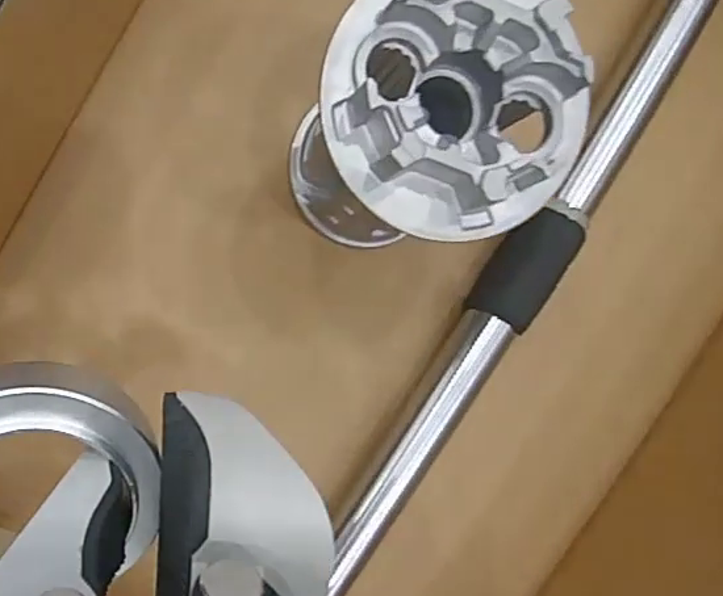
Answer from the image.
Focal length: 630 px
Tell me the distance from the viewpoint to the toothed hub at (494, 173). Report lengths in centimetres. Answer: approx. 14.6 cm
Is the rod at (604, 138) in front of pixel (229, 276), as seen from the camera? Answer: no
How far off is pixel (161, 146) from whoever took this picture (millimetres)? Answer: approx. 180 mm
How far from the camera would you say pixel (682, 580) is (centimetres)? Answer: approx. 19.2 cm
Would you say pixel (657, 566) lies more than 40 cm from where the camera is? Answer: no
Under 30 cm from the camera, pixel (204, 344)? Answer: yes
